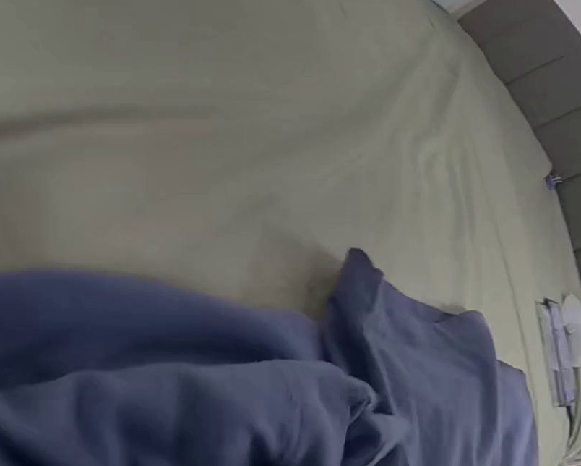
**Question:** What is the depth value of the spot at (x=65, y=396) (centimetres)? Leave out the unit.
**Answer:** 8.1

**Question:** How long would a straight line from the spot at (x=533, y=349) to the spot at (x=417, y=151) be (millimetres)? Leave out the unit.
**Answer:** 274

